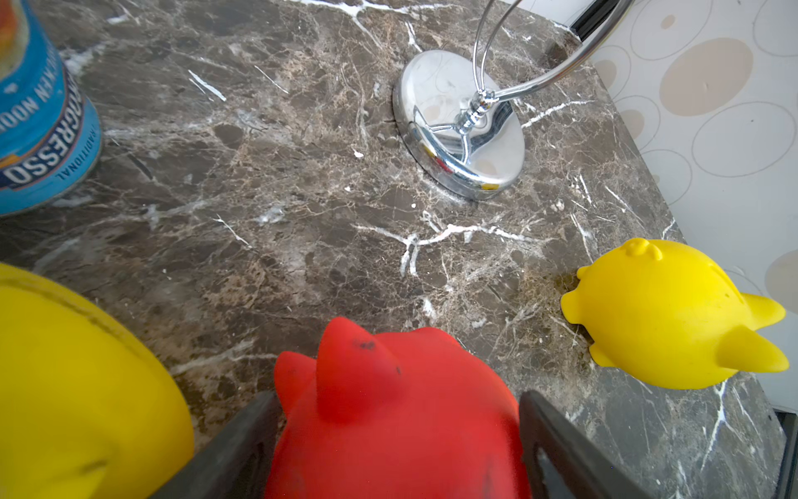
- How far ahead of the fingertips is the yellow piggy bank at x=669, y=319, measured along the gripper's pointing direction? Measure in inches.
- In the gripper's forward direction, the gap from the tips to the yellow piggy bank at x=669, y=319 measures 3.6 inches.
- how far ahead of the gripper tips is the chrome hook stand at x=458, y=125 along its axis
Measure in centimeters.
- The remaining forward travel before the fingers are even with the chrome hook stand at x=458, y=125 is 20.5 centimeters.
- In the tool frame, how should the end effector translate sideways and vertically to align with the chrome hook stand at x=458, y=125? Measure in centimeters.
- To line the gripper up with the chrome hook stand at x=458, y=125 in its own frame, it should move 5.6 centimeters right and 6.7 centimeters up.
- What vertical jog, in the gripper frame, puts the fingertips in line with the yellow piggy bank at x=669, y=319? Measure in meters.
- For the arm to point straight at the yellow piggy bank at x=669, y=319, its up/down shift in the end effector's frame is 0.042 meters down.
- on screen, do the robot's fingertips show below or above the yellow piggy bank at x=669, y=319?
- The robot's fingertips appear below the yellow piggy bank at x=669, y=319 in the picture.
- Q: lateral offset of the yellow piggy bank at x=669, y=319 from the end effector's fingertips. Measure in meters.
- To be in line with the yellow piggy bank at x=669, y=319, the fingertips should slide 0.193 meters right.
